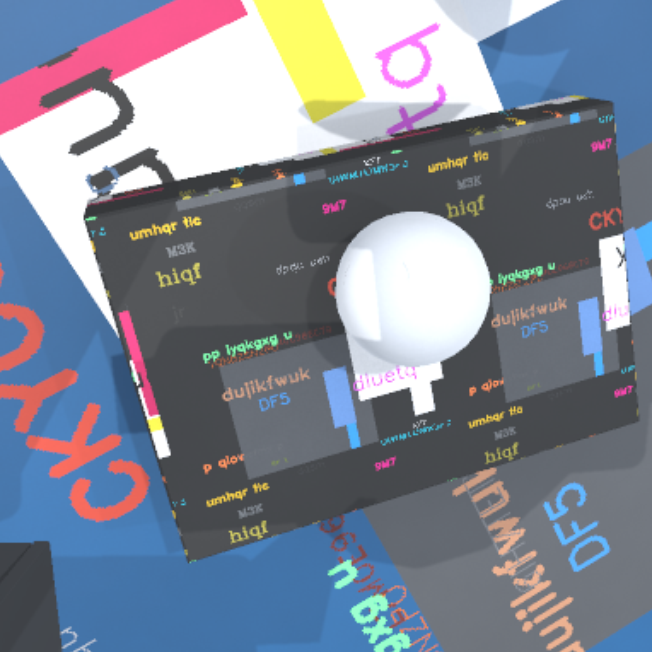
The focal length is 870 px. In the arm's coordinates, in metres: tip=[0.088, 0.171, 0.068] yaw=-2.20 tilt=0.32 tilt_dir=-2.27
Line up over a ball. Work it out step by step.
Ball: at (412, 289)
Spot straight below the gripper: (296, 267)
Offset right in the image ≈ 0.021 m
Offset up in the image ≈ 0.003 m
Image right, in the arm's axes = (cos(yaw), sin(yaw)) = (cos(-2.20), sin(-2.20)) = (-0.589, -0.808)
Image up, in the arm's axes = (-sin(yaw), cos(yaw)) = (0.808, -0.589)
Move = offset right · image right + offset up · image up = 0.021 · (-0.589, -0.808) + 0.003 · (0.808, -0.589) = (-0.010, -0.019) m
New position = tip + move = (0.088, 0.171) + (-0.010, -0.019) = (0.078, 0.152) m
Distance to move = √((-0.010)² + (-0.019)²) = 0.021 m
Lined up to begin with (within 0.02 m)? 0.021 ≥ 0.02, so no
